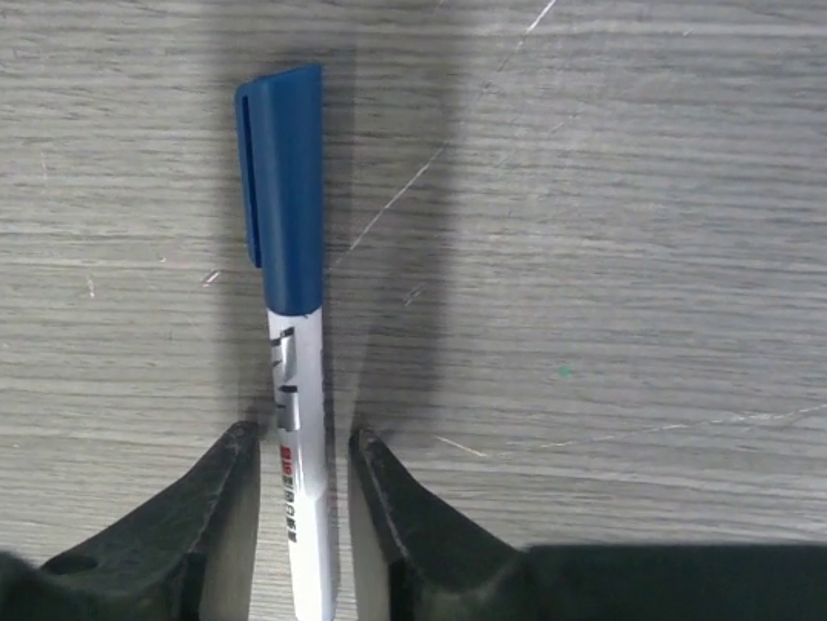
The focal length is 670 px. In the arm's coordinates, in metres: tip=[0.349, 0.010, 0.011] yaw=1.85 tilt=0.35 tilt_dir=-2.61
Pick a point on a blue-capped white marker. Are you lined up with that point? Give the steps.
Blue-capped white marker: pixel (294, 356)
Going straight down, the gripper lands at: (301, 445)
Error right in the picture: about 0.000 m
Error up in the picture: about 0.028 m
Picture right, in the arm's axes = (cos(yaw), sin(yaw)) = (cos(1.85), sin(1.85)) = (-0.276, 0.961)
Picture up, in the arm's axes = (-sin(yaw), cos(yaw)) = (-0.961, -0.276)
Move = error right * picture right + error up * picture up = 0.000 * (-0.276, 0.961) + 0.028 * (-0.961, -0.276) = (-0.027, -0.008) m
Target = tip + move = (0.349, 0.010) + (-0.027, -0.008) = (0.322, 0.002) m
Length of the move = sqrt((-0.027)^2 + (-0.008)^2) = 0.028 m
Lined up (within 0.02 m)? 0.028 >= 0.02, so no
